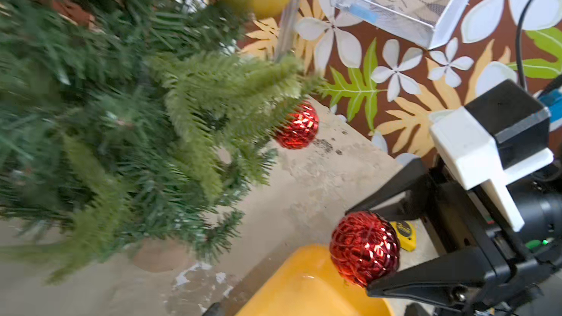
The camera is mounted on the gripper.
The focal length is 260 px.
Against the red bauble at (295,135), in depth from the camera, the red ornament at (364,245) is closer.
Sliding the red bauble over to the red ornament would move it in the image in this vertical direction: down.
